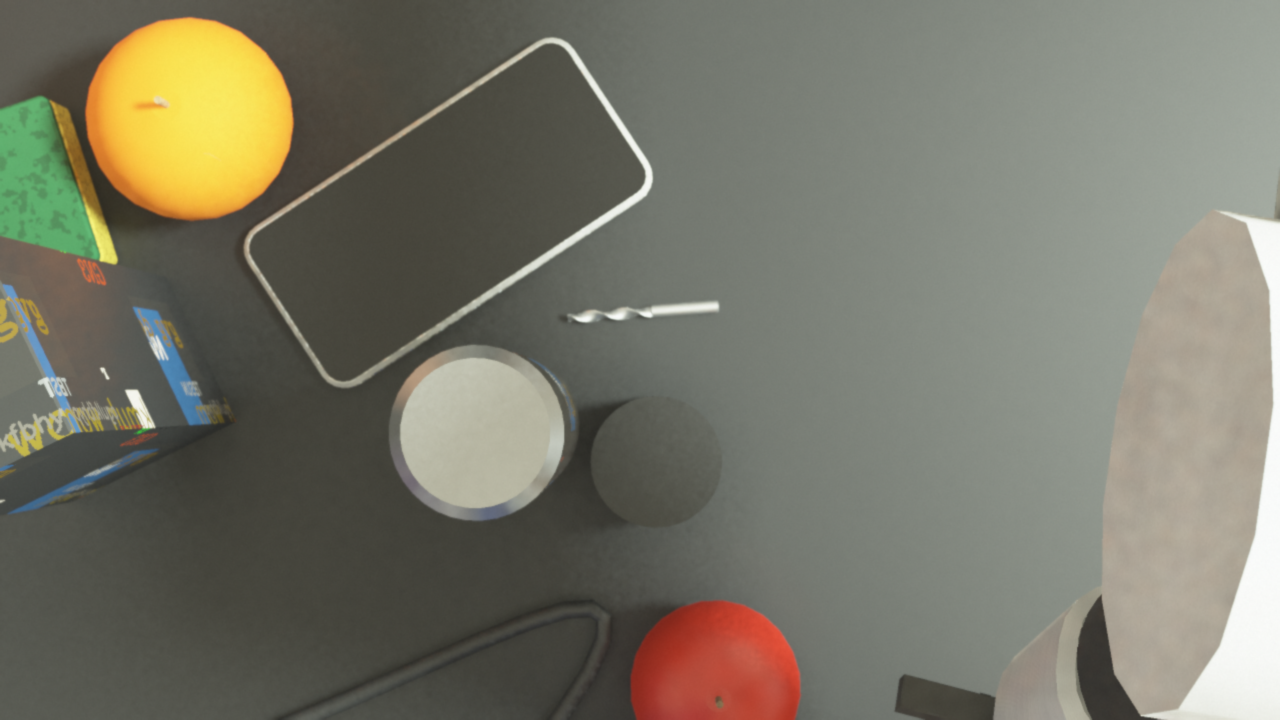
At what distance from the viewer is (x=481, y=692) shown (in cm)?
66.0

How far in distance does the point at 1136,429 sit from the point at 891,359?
285mm

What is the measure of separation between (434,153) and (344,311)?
0.222 feet

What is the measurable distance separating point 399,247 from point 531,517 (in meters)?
0.112

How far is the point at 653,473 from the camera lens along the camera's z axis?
2.030 ft

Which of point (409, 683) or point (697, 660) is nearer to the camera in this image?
point (697, 660)

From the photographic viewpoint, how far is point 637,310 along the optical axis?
65.8 cm

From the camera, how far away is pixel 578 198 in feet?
2.149

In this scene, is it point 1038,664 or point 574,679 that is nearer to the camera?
point 1038,664

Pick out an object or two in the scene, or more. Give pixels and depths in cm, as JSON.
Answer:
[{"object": "cylinder", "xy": [656, 461], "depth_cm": 61.9}]

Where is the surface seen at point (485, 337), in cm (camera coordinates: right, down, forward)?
(-5.8, -0.8, 66.2)

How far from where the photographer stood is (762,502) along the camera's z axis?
66.1 centimetres

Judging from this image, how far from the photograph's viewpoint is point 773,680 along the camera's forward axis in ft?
2.000

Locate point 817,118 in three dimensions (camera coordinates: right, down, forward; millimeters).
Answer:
(67, -91, 664)

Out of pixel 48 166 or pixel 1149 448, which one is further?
pixel 48 166

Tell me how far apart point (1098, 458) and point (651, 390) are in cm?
17.0

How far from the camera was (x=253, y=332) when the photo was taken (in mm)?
662

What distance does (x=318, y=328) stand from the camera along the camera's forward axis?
654 mm
